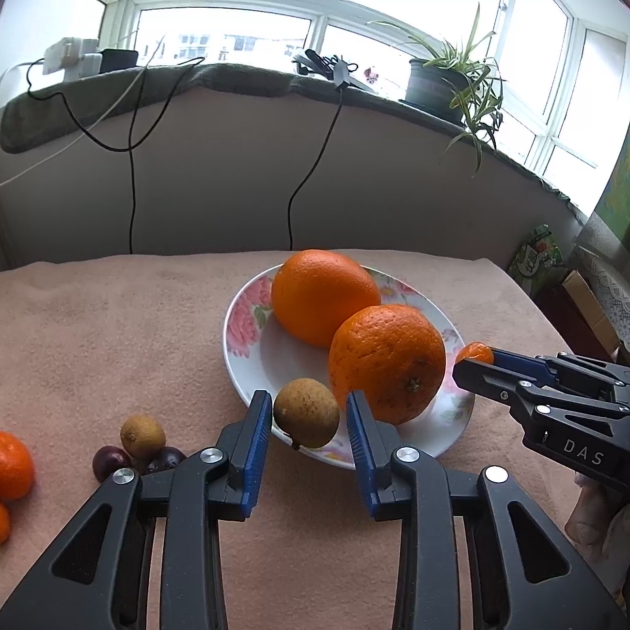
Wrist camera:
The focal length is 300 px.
Query: If the camera's far clipping plane were pulled steadily inward, which of the potted plant @ (x=441, y=83) or the brown longan @ (x=307, y=413) would get clipped first?
Result: the potted plant
Query: In standard image pixel coordinates, would the check x(the brown longan @ (x=307, y=413)) < x(the potted plant @ (x=441, y=83)) pass?
Result: yes
Query: Starting at the middle of the photo, does the path to the pink cloth @ (x=97, y=339) head away from or towards the right border?
Result: away from
Query: Suppose a fan blew on the pink cloth @ (x=97, y=339) from the side that faces away from the centre of the picture. Which way would it get pushed, right or left?
Result: right
Query: If the image were flipped left-to-right, on which side of the brown longan @ (x=307, y=413) would the potted plant @ (x=441, y=83) be, right or left?
Result: left
Query: First claim: the brown longan @ (x=307, y=413) is closer to the camera than the potted plant @ (x=441, y=83). Second claim: the potted plant @ (x=441, y=83) is closer to the camera than the brown longan @ (x=307, y=413). Which should be rejected, the first claim or the second claim?
Result: the second claim
